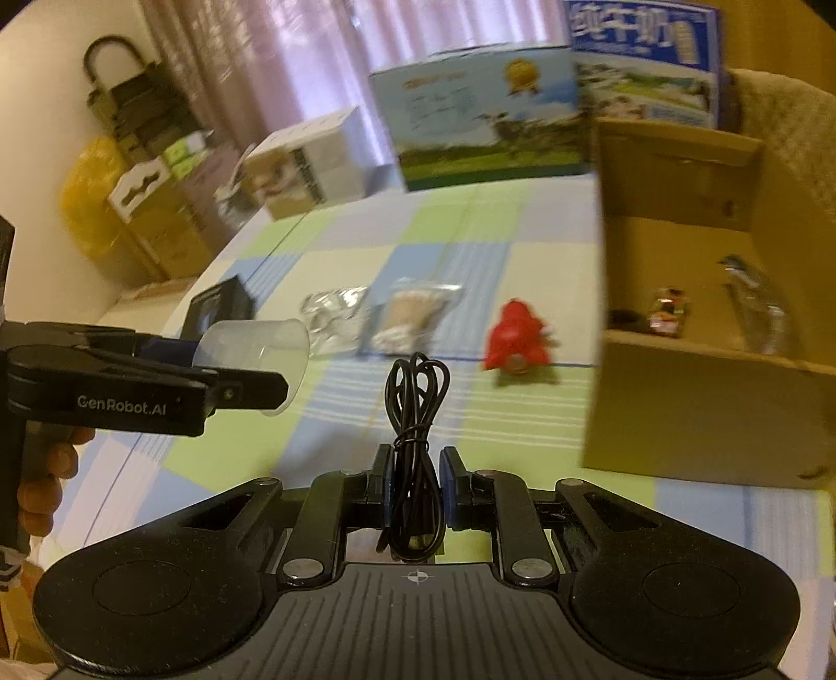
1. Tell me if the red toy seen at <515, 343> would slide into a 3 centimeters opening without touching the sides. Answer in JSON.
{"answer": false}
2. distance from camera to the cardboard box seen at <483, 114> in centimetres? Answer in JSON.
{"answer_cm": 45.0}
3. Checking: how far is the red toy seen at <515, 343> from my camera right now in centimetres? Answer in JSON.
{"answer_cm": 28.6}
